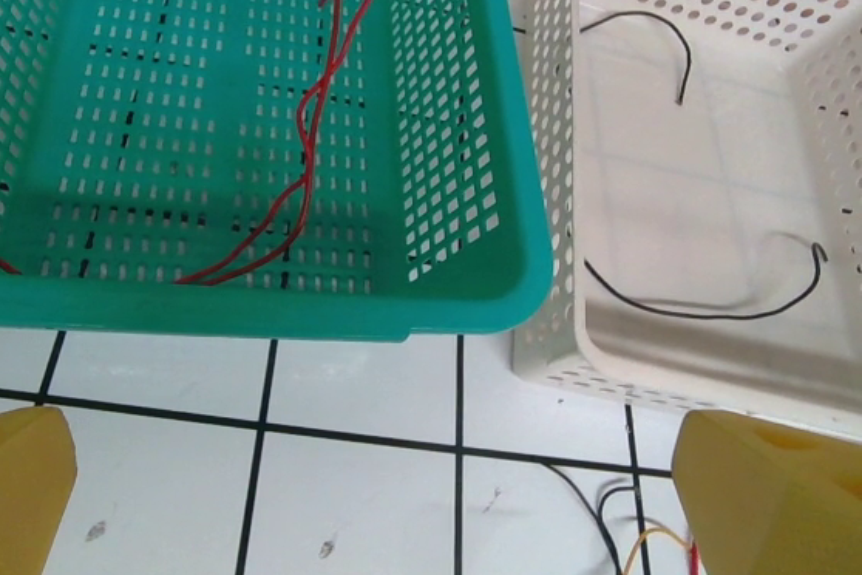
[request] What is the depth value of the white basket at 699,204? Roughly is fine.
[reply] 41 centimetres
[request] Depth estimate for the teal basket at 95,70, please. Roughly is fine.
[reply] 35 centimetres
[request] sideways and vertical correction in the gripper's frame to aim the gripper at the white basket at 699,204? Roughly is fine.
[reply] right: 23 centimetres, down: 10 centimetres
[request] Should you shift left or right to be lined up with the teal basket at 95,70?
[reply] left
